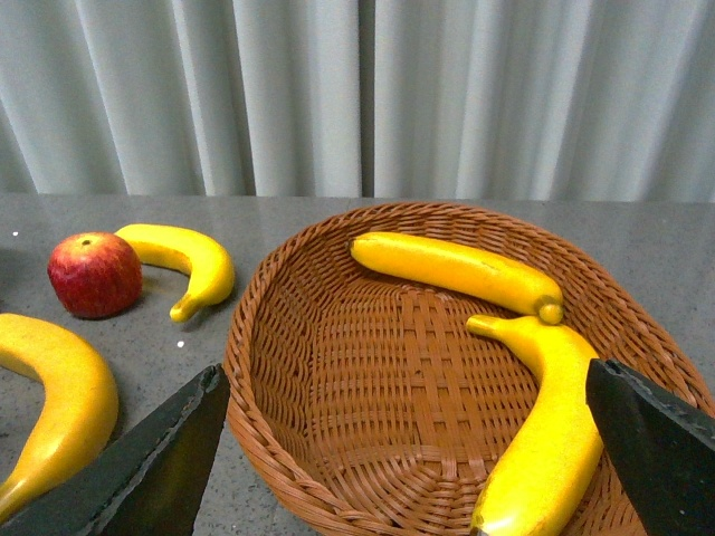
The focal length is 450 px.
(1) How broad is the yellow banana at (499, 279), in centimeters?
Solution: 3.8
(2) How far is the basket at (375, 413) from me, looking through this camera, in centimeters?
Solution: 27.7
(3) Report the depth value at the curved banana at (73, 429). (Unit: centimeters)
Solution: 23.8
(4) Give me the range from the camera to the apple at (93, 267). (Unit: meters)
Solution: 0.363
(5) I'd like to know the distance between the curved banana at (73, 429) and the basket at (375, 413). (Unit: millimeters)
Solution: 170
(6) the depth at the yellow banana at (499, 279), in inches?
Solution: 13.6
